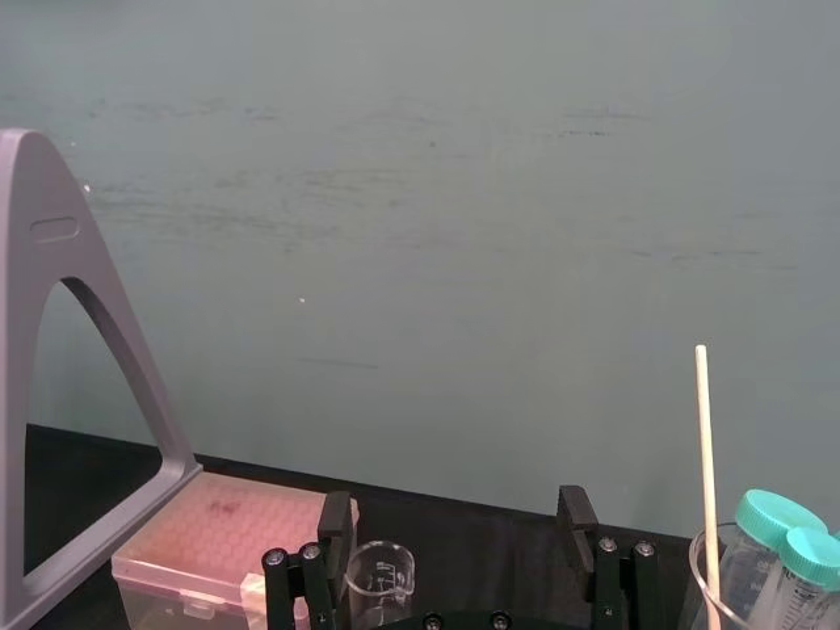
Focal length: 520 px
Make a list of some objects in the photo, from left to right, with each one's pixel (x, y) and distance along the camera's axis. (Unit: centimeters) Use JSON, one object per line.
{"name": "purple plastic stand", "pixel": [49, 234], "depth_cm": 28.1}
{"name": "pink pipette tip box", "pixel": [196, 563], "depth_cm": 28.0}
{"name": "small glass beaker", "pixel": [379, 576], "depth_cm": 30.5}
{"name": "small glass beaker", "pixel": [700, 603], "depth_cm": 23.8}

